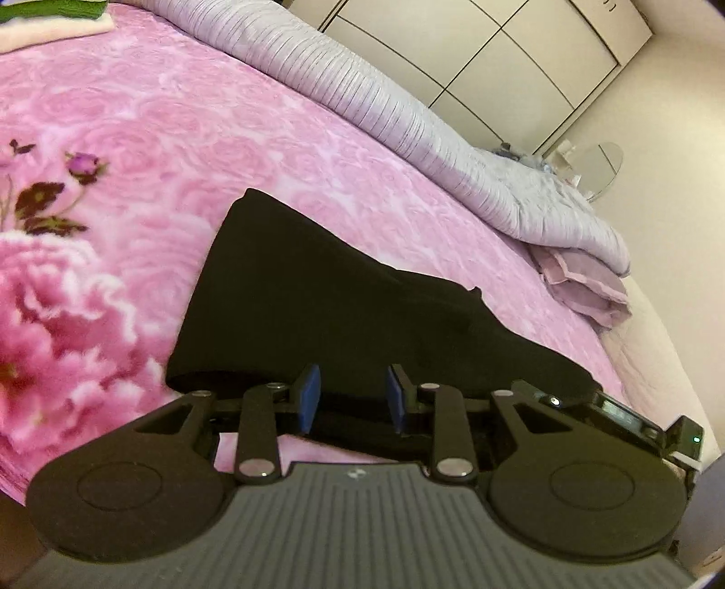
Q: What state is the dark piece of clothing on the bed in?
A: It is folded and lying flat on the bed.
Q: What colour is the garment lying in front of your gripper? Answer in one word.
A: Black
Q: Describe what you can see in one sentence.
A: A black piece of clothing lies on a bed with a pink floral cover, with a long pale rolled bolster along the far side and my gripper in the foreground.
Q: What's the z-distance of the point seen at [585, 286] from the camera? Roughly is fine.
A: 976 mm
Q: Tell which is farther away: the point at [467, 16] or the point at [304, 52].
A: the point at [467, 16]
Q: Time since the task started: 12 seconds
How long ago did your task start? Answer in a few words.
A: 12 seconds ago
Q: Is the bed seen at [181, 136] or is the point at [167, 206] the farther one from the camera?
A: the bed seen at [181, 136]
